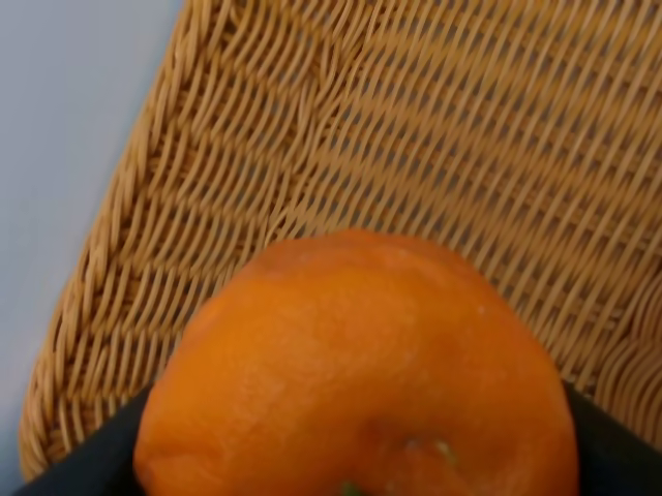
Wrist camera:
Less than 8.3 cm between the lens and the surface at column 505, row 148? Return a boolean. False
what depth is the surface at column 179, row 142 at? 19.2 cm.
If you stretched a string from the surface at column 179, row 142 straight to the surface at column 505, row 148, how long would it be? 9.8 cm.
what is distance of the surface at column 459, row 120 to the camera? 19.4 cm.
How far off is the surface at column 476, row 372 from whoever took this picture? 8.1 cm.
